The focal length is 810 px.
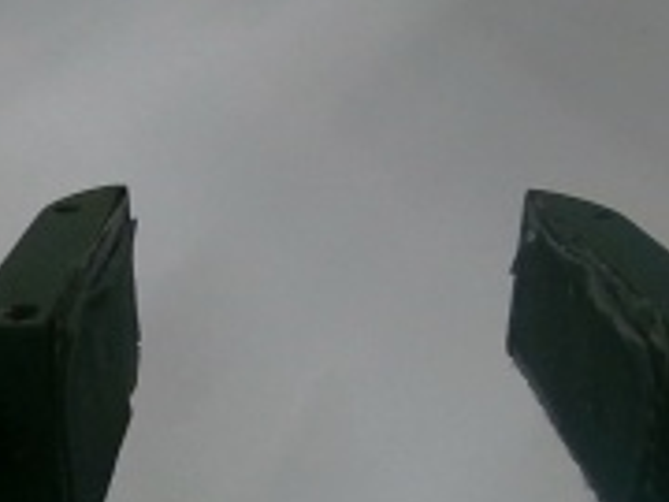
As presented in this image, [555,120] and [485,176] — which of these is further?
[555,120]

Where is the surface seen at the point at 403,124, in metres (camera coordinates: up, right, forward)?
(0.041, 0.022, 0.266)

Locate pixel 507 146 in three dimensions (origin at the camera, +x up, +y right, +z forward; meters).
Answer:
(0.034, 0.057, 0.274)

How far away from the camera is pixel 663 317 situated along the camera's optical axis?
0.082 metres

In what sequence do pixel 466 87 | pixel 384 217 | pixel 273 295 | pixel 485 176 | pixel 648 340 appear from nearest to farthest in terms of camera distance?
pixel 648 340 → pixel 273 295 → pixel 384 217 → pixel 485 176 → pixel 466 87

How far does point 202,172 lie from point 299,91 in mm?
50

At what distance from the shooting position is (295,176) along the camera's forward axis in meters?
0.240

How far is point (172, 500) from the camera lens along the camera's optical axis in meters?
0.176

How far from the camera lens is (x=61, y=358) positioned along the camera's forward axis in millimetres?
76

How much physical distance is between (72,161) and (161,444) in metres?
0.086

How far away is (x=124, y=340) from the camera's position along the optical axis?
9.6cm

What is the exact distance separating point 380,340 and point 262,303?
33 millimetres

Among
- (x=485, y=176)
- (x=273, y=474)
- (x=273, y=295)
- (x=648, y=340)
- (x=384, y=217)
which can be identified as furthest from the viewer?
(x=485, y=176)

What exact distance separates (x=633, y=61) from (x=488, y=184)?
10.6 centimetres

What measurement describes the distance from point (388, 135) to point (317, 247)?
54 mm

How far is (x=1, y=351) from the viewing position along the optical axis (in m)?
0.074

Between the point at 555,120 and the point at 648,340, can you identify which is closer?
the point at 648,340

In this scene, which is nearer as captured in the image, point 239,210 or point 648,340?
point 648,340

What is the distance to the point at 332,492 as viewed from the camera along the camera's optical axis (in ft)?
0.615

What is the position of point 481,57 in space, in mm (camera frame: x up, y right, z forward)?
(70, 52, 298)

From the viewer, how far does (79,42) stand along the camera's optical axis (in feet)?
0.809

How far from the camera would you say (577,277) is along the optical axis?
95 millimetres

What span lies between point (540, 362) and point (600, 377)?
0.050ft
